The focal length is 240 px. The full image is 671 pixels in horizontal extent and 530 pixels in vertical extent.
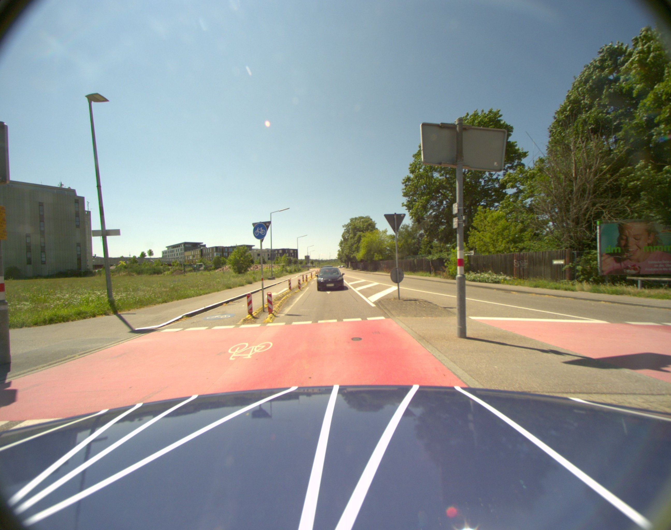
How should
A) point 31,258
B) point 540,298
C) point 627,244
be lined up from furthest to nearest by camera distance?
1. point 31,258
2. point 627,244
3. point 540,298

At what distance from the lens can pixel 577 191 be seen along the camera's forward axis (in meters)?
12.7

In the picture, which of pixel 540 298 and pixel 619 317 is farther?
pixel 540 298

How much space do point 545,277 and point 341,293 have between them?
38.1ft

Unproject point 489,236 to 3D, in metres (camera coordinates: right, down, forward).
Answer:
(11.39, -2.34, 17.58)

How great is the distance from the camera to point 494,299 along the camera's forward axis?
10.2 m

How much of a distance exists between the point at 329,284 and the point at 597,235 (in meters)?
13.6

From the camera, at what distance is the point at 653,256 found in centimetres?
1130

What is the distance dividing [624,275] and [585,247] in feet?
7.23

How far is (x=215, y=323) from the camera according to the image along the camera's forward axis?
7.59 m

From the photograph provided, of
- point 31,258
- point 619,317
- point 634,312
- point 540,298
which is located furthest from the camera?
point 31,258

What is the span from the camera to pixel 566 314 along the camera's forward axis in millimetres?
7112

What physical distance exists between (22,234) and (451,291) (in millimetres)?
100008

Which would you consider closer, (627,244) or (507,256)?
(627,244)

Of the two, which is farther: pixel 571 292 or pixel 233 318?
pixel 571 292

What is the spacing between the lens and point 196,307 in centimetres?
1022

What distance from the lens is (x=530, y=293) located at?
37.6 feet

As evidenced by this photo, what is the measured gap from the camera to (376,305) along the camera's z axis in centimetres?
836

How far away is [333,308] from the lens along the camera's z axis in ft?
29.8

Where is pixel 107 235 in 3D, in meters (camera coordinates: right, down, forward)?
(-8.97, -1.27, 9.22)

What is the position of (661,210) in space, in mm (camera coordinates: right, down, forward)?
(15744, -2760, 11431)

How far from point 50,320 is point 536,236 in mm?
26216

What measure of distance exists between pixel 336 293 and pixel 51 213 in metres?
94.6
